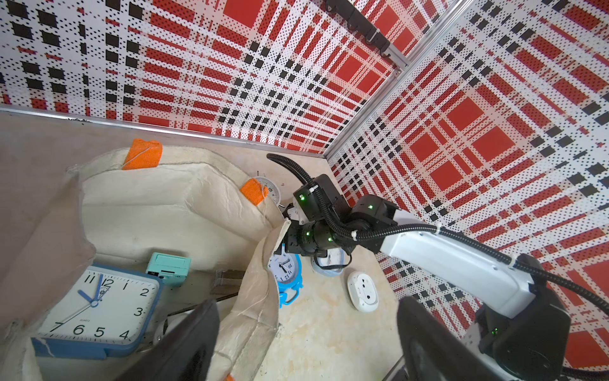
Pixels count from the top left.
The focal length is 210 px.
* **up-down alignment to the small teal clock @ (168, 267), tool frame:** down by 0.183 m
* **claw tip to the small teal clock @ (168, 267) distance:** 0.356 m
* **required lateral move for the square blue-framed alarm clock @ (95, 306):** left
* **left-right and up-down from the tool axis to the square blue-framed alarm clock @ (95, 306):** left by 0.300 m, down by 0.189 m
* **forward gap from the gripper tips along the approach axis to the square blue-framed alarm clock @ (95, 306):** 0.137 m
